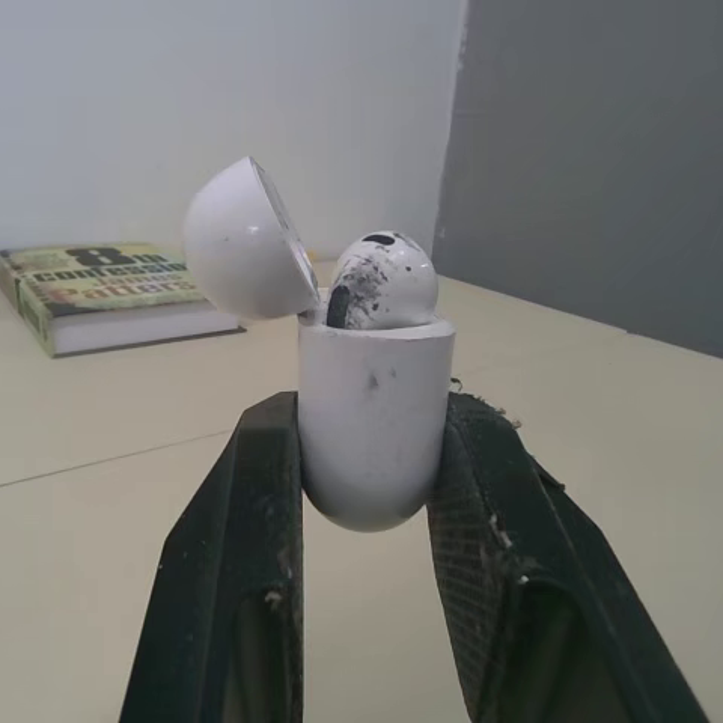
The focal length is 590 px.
Q: What's the depth of the earbud near (384, 279) in this frame?
a. 2.9 inches
b. 0.6 inches
c. 1.0 inches
d. 1.7 inches
A: a
Q: Could you tell me whether the earbud near (384, 279) would fit into a gap 1.3 inches wide?
a. No
b. Yes
A: b
Q: Give me the depth of the lid near (247, 262).
a. 5.9 inches
b. 1.3 inches
c. 2.7 inches
d. 12.8 inches
A: c
